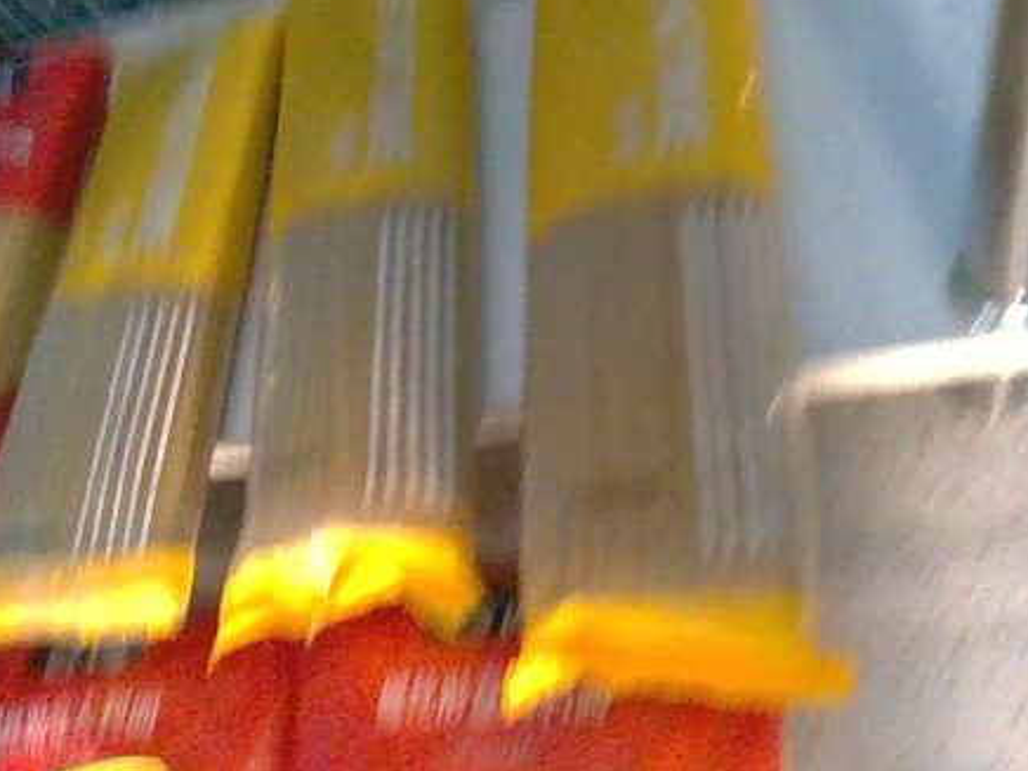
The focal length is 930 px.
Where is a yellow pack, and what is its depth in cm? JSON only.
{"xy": [354, 512], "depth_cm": 26.3}
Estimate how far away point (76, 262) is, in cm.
35.3
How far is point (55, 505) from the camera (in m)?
0.303
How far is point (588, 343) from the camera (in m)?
0.270
